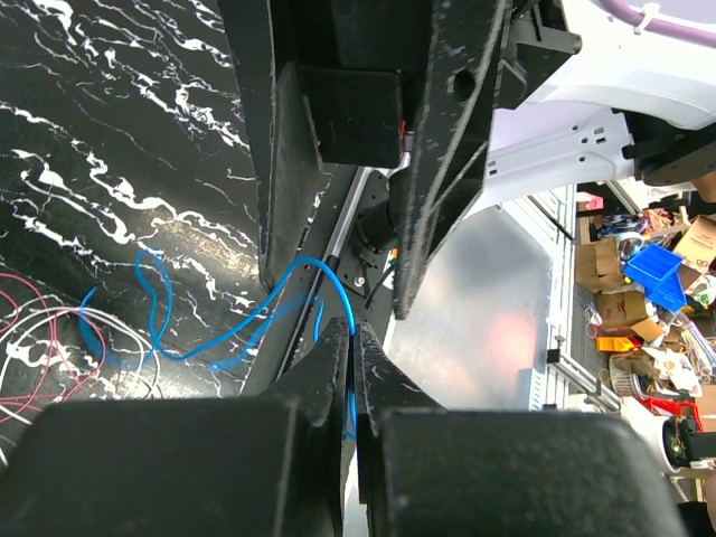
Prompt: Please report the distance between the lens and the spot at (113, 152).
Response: 441 millimetres

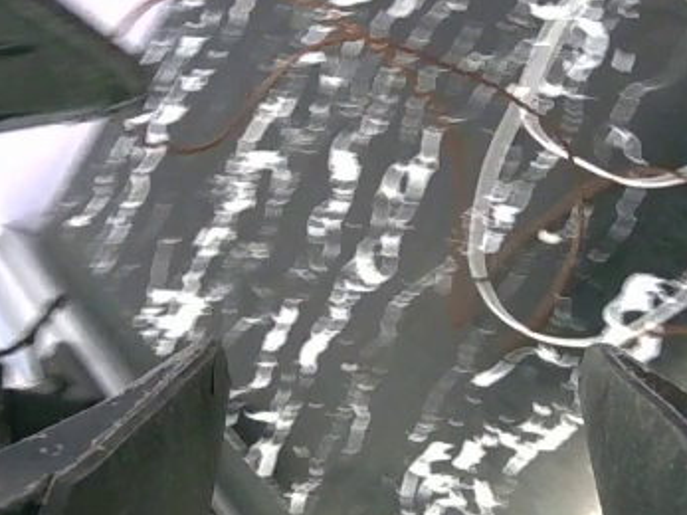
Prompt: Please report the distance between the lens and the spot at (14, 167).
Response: 767 millimetres

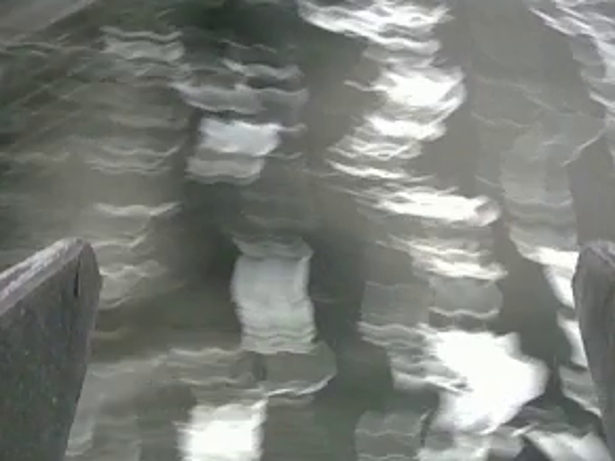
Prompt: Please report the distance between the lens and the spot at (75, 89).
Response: 565 millimetres

